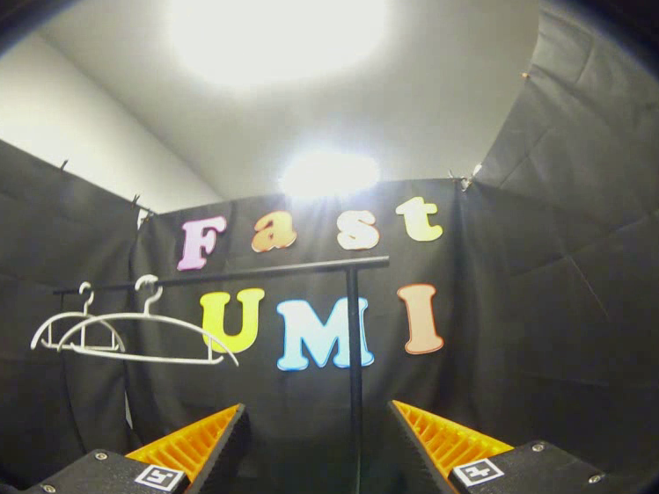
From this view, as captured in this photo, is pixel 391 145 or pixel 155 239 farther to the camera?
pixel 391 145

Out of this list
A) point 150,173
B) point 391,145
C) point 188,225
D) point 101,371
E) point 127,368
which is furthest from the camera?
point 391,145

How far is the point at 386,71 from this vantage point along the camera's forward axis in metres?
1.848

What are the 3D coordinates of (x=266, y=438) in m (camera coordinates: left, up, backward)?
(0.235, -0.819, -0.827)

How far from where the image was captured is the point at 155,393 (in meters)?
0.948

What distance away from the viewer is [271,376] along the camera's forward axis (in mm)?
955

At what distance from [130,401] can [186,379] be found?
408 millimetres

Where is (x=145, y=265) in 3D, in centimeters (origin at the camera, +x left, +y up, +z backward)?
(102.1, -9.1, -134.0)

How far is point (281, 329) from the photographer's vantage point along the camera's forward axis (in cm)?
105.2

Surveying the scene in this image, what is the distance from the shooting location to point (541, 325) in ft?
1.894

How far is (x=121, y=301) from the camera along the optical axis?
1.232 m

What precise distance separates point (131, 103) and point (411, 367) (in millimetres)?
3006

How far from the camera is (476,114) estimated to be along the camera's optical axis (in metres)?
2.228

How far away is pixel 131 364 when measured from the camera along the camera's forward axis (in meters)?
1.035

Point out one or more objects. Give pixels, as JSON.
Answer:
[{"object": "hangers", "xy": [137, 335]}]

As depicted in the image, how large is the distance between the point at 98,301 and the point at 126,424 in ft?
2.511

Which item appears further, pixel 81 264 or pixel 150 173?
pixel 150 173

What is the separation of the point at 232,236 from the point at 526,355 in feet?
4.420
